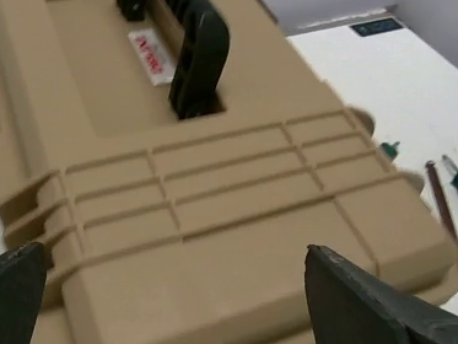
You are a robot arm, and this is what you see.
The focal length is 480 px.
toolbox position in the image	211,272
